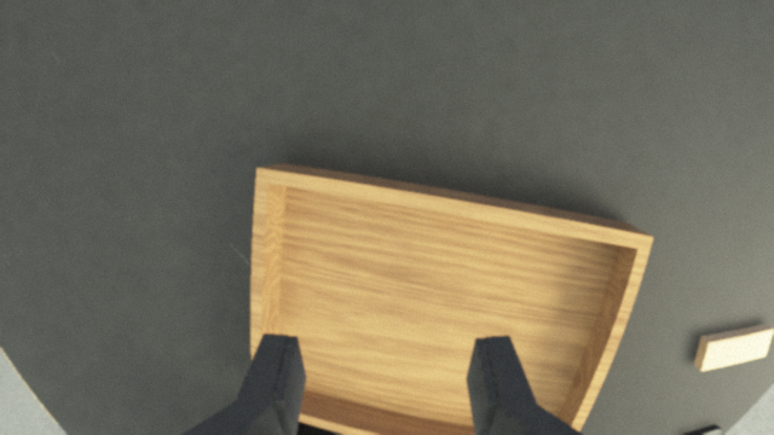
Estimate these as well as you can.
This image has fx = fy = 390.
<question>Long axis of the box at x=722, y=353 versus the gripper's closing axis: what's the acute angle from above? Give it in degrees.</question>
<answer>5°</answer>
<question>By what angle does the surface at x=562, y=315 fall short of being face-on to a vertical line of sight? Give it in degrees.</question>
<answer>0°</answer>
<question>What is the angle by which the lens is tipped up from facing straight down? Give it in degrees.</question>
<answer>16°</answer>
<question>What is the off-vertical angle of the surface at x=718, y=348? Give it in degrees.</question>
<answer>89°</answer>
